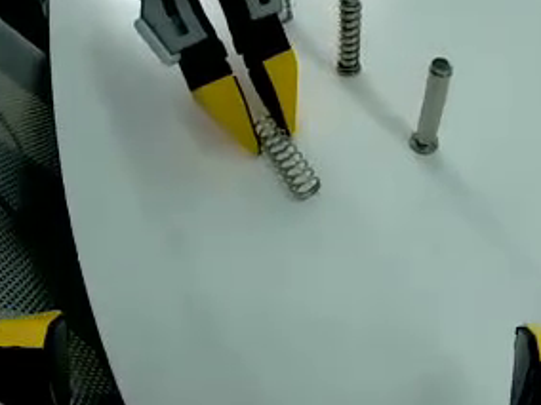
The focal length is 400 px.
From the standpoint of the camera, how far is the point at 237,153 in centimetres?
23.4

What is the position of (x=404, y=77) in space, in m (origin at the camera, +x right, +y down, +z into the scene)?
(0.092, -0.084, 0.255)

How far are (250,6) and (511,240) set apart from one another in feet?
0.610

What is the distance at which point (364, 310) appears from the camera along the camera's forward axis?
17.7cm

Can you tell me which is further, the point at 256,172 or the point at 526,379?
the point at 256,172

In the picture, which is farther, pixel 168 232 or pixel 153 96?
pixel 153 96

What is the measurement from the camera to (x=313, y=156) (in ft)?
0.743

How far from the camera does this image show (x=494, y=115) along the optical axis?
22.8 cm

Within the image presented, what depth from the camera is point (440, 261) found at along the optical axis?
7.23 inches

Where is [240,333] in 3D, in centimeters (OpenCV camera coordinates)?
(-1.3, 6.0, 17.7)

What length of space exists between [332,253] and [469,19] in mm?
242

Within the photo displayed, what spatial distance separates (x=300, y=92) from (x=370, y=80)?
49mm

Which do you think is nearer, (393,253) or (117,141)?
(393,253)

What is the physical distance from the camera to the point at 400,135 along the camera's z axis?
0.228 metres

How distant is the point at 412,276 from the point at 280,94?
119mm

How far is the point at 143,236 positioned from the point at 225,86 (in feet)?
0.300

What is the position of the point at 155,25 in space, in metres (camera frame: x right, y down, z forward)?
(-0.059, -0.088, 0.184)

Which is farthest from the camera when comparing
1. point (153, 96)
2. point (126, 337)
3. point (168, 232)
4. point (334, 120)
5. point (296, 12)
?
point (296, 12)

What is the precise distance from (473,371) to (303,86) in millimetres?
199

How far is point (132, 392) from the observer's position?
16.5 centimetres

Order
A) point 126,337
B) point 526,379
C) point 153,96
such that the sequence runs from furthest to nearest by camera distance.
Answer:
point 153,96, point 126,337, point 526,379

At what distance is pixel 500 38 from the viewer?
26.9 cm

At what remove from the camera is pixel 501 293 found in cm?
16.9
